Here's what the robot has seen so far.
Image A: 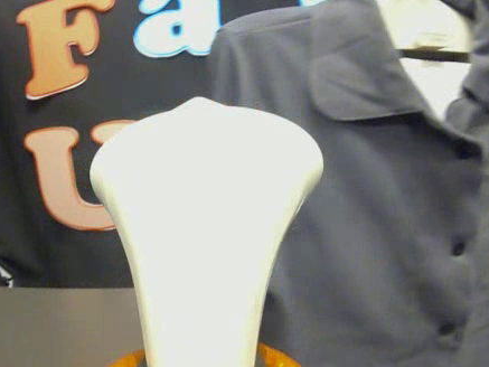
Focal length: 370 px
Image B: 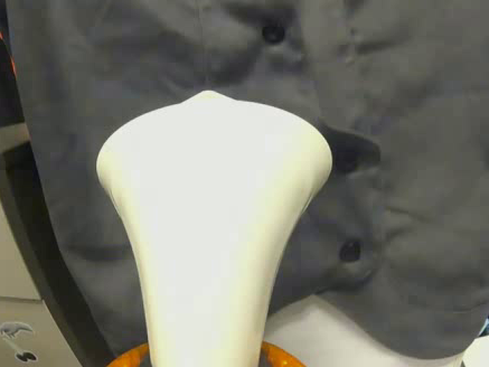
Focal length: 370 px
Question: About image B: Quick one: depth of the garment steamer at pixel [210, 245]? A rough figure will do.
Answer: 12 centimetres

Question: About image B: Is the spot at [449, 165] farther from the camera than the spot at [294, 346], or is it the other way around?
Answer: the spot at [294, 346]

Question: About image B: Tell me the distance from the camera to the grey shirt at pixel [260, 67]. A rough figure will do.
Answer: 24 centimetres

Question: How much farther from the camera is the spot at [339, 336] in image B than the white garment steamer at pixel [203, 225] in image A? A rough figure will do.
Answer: 17 centimetres

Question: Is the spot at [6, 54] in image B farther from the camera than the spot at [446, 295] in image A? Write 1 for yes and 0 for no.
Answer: 1

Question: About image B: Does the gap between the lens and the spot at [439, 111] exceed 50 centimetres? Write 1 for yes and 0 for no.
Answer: 0

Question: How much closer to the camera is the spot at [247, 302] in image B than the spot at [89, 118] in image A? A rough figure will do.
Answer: 82 centimetres

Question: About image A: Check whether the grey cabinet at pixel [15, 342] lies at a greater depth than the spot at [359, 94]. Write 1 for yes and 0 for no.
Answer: 1

